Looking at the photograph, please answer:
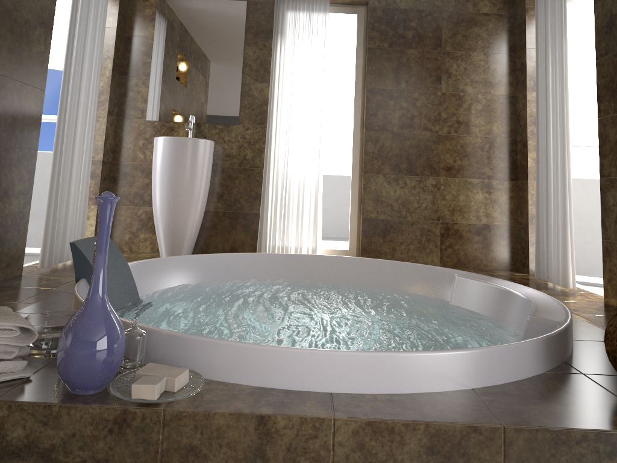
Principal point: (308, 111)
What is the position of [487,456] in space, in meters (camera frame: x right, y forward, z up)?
(0.35, 1.01, -0.67)

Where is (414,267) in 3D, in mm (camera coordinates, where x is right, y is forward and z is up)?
(549, 2688, -803)

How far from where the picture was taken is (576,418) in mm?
1074

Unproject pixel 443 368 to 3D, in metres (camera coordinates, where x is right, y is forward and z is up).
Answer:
(0.31, 1.19, -0.59)

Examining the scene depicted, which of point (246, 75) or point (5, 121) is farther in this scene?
point (246, 75)

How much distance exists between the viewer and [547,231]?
11.8 feet

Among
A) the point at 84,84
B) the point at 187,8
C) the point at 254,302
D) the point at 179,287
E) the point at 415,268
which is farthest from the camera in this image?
the point at 187,8

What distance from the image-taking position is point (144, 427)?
1.02 meters

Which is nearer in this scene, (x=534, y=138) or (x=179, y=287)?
(x=179, y=287)

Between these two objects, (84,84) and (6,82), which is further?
(84,84)

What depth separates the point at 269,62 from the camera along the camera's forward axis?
4.41 meters

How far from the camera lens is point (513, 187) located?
14.0 ft

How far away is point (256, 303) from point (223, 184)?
7.01 ft

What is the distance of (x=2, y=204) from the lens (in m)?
2.75

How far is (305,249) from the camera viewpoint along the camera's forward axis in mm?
4146

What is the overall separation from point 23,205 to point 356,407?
2.55 m

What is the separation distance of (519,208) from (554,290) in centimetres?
97

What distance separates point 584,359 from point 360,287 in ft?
4.26

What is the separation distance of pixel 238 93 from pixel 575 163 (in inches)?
107

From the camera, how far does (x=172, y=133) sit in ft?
14.2

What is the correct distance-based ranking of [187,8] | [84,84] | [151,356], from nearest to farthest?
[151,356]
[84,84]
[187,8]

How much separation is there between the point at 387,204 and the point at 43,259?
250 cm

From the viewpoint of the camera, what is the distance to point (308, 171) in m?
4.25
